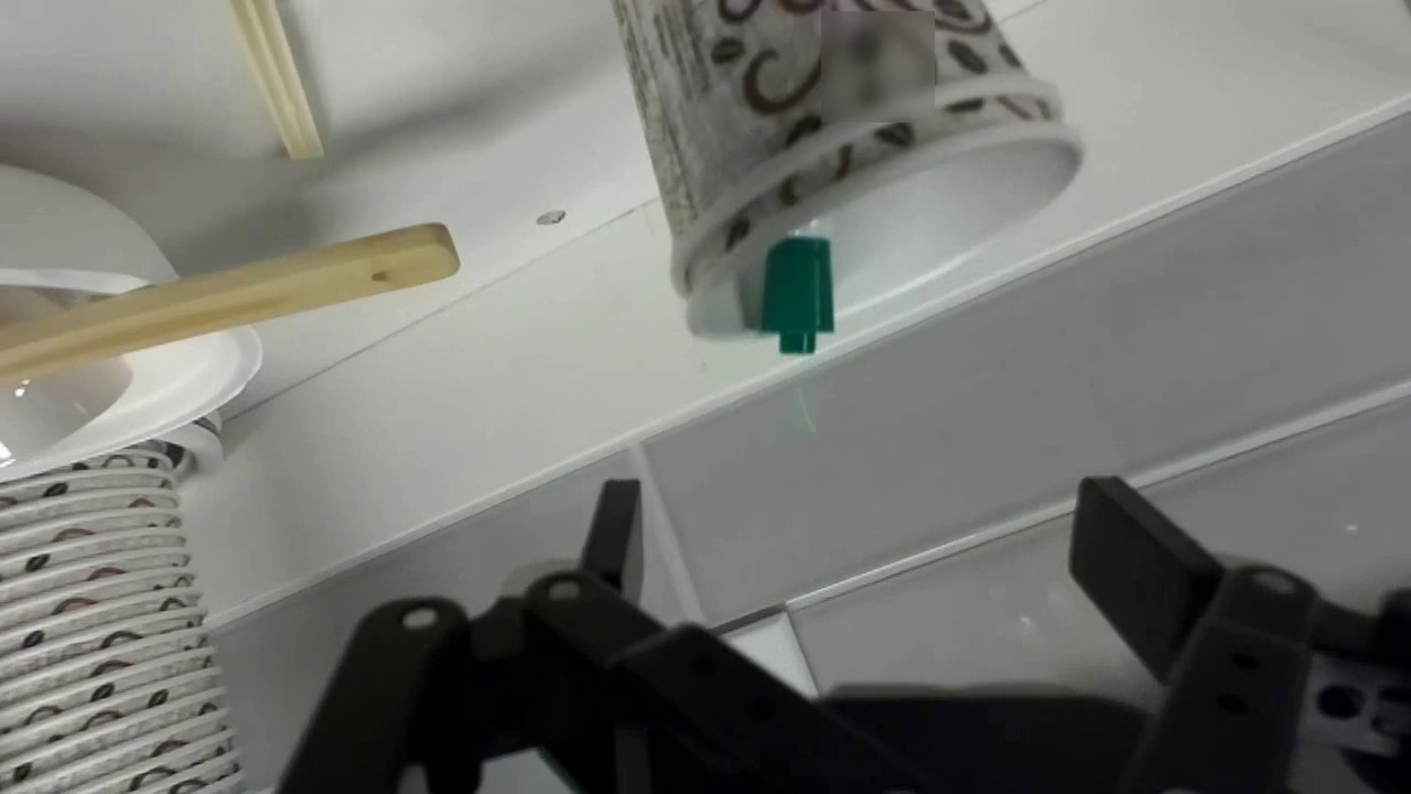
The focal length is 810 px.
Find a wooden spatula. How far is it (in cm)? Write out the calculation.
Pixel: (154, 315)
Edge pixels: (217, 272), (230, 326)
Apparent size = sqrt((230 - 217)^2 + (326 - 272)^2) = 56 px
Physical size ≈ 1.6 cm
Depth = focal length * physical size / apparent size = 810 * 1.6 / 56 = 23.1 cm
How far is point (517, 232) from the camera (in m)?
0.377
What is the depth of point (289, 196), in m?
0.289
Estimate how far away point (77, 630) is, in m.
0.320
